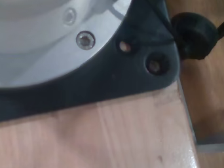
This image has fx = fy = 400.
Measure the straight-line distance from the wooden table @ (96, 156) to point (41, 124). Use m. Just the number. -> 0.030
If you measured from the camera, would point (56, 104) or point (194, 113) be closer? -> point (56, 104)
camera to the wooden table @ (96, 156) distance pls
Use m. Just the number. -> 0.187
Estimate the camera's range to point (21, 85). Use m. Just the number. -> 0.163
